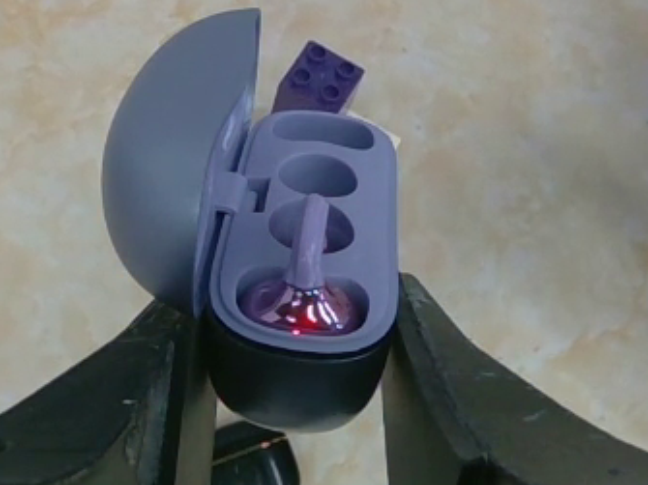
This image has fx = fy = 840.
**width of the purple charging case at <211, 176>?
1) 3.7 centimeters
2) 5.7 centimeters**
2

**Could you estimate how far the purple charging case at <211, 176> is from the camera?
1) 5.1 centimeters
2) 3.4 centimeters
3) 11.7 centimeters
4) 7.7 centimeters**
3

